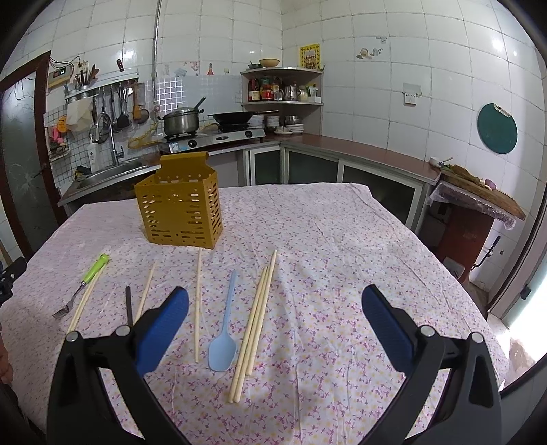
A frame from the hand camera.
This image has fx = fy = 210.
[request] distance camera the dark thin utensil at x=129, y=304
Answer in inches. Tell me briefly.
[reply] About 10.0 inches.
[request] Give the pixel coordinates of the pale blue spoon.
[reply] x=225, y=325
